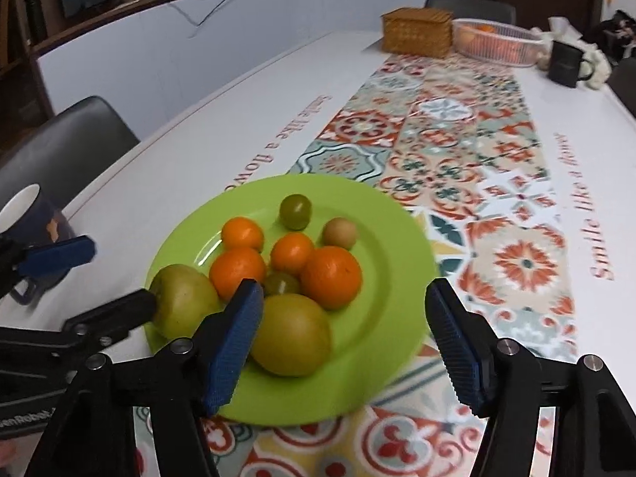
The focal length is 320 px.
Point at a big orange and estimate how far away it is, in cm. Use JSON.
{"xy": [332, 274], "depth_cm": 18.8}
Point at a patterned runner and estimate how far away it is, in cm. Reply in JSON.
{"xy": [443, 135], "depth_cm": 38.3}
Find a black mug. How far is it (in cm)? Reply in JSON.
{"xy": [566, 58], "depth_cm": 52.3}
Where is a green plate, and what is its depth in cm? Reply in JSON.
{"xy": [378, 332], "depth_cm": 18.1}
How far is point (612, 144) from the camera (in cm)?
36.8
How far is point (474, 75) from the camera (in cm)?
57.3
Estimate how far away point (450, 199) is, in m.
0.291
